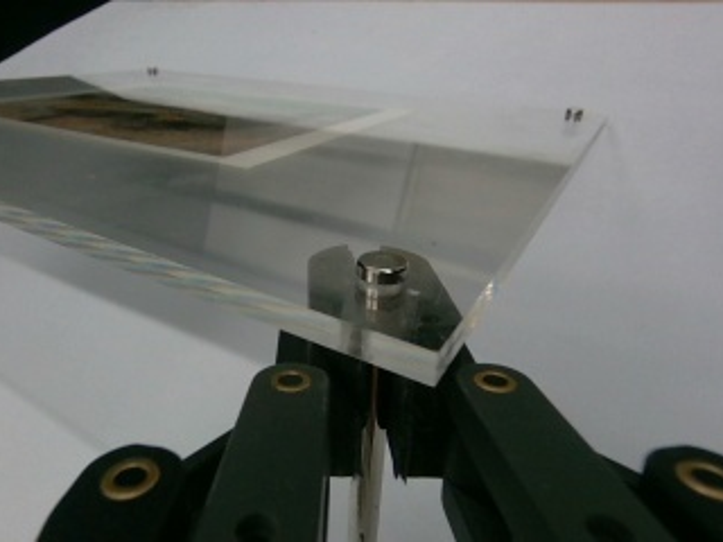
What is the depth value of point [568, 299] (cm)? 18.9 centimeters.
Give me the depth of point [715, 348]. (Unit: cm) 16.8 centimeters.
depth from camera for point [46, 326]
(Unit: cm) 21.2 centimeters.
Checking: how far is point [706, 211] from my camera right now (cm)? 20.9 centimeters.
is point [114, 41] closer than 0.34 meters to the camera No.
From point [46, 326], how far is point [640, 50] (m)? 0.356 meters.
